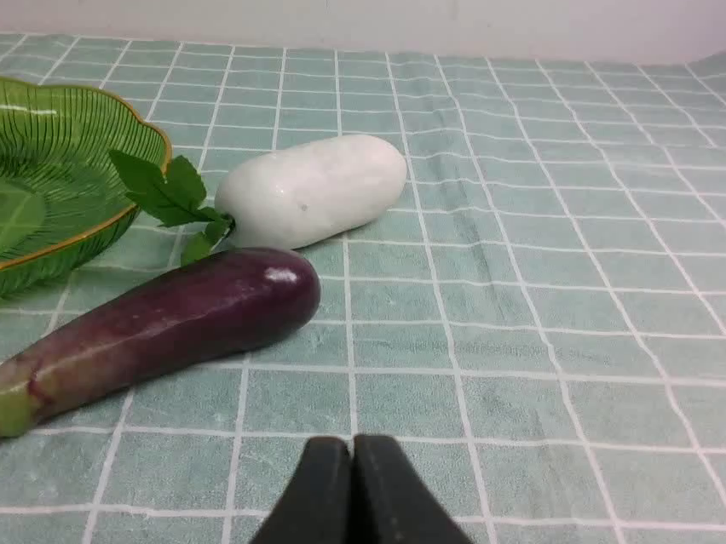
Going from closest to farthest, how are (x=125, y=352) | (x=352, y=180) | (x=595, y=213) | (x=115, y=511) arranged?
(x=115, y=511) → (x=125, y=352) → (x=352, y=180) → (x=595, y=213)

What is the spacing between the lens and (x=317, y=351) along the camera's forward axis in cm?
36.0

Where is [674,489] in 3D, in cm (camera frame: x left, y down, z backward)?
(-12.2, 8.5, -30.8)

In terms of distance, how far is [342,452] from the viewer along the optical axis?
0.108 metres

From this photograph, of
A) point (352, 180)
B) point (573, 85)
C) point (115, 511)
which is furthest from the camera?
point (573, 85)

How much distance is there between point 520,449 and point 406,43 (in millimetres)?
520

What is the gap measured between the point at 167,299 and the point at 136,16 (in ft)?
1.611

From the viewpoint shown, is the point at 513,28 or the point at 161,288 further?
the point at 513,28

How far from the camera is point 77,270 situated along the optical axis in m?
0.402

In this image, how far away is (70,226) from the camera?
43.4cm

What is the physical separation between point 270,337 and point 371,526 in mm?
262

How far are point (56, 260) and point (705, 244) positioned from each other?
1.204 feet

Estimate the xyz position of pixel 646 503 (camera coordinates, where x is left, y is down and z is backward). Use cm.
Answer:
(-10.8, 8.9, -30.1)

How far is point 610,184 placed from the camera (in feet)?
1.761

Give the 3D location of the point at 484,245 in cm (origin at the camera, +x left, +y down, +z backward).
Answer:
(-7.0, -1.5, -45.2)

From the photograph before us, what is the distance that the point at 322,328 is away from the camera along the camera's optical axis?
0.377 metres

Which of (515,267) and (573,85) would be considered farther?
(573,85)

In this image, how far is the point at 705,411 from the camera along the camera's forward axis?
347 millimetres

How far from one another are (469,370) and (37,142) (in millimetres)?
324

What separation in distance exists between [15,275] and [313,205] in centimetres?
15.1

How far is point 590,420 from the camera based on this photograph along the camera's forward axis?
33.6 cm

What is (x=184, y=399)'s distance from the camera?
12.85 inches

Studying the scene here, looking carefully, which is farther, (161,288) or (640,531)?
(161,288)
